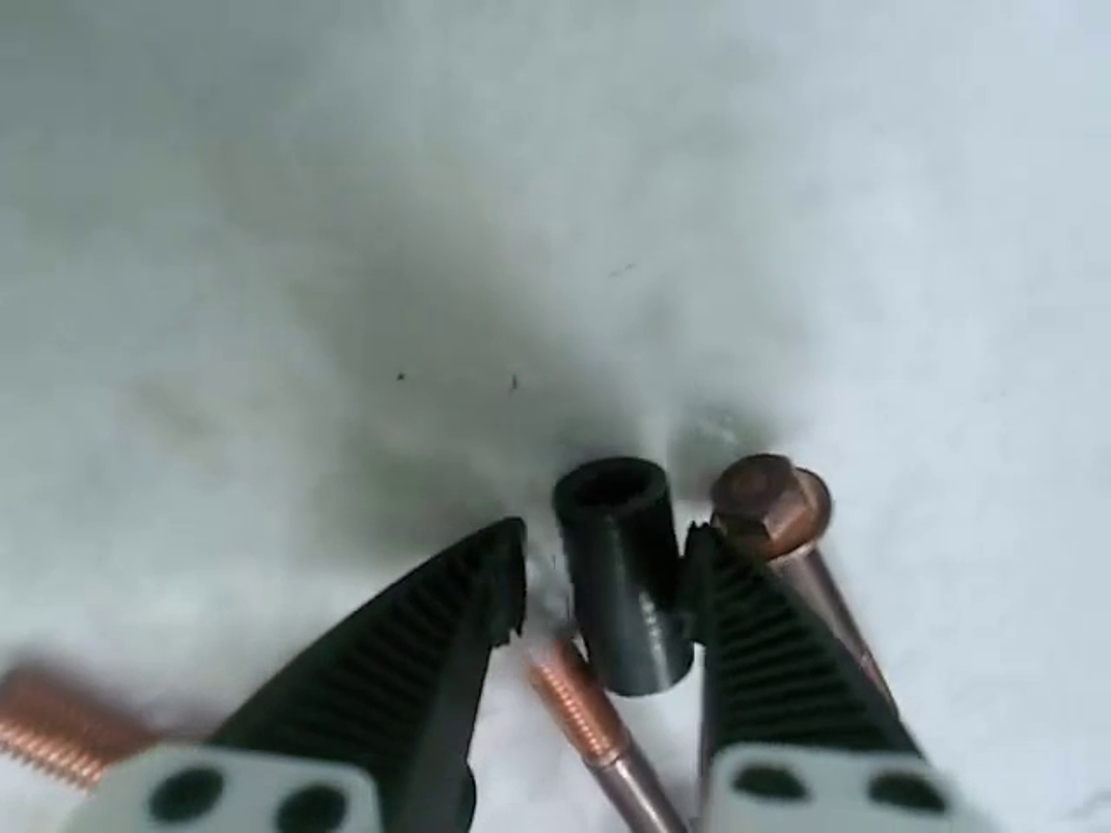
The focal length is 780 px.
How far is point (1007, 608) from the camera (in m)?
0.163
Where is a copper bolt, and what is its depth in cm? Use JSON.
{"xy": [768, 504], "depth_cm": 11.5}
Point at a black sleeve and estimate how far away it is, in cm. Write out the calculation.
Pixel: (625, 578)
Edge pixels: (605, 458), (648, 695)
Apparent size = sqrt((648 - 605)^2 + (695 - 458)^2) = 241 px
True size ≈ 3.6 cm
Distance from the camera = focal length * true size / apparent size = 780 * 3.6 / 241 = 11.7 cm
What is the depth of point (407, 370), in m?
0.103
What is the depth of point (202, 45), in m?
0.084
